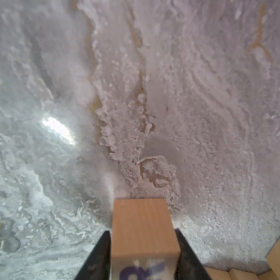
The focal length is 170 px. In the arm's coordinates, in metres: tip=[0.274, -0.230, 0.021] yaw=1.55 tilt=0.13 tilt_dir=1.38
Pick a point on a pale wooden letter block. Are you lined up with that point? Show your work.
Pale wooden letter block: at (142, 224)
Going straight down, the gripper lands at: (142, 238)
Error right in the image: about -0.001 m
Error up in the image: about 0.019 m
Image right, in the arm's axes = (cos(yaw), sin(yaw)) = (cos(1.55), sin(1.55)) = (0.021, 1.000)
Image up, in the arm's axes = (-sin(yaw), cos(yaw)) = (-1.000, 0.021)
Move = error right * image right + error up * image up = -0.001 * (0.021, 1.000) + 0.019 * (-1.000, 0.021) = (-0.019, -0.001) m
New position = tip + move = (0.274, -0.230) + (-0.019, -0.001) = (0.255, -0.231) m
Length of the move = sqrt((-0.019)^2 + (-0.001)^2) = 0.019 m
Lined up (within 0.02 m)? 0.019 < 0.02, so yes
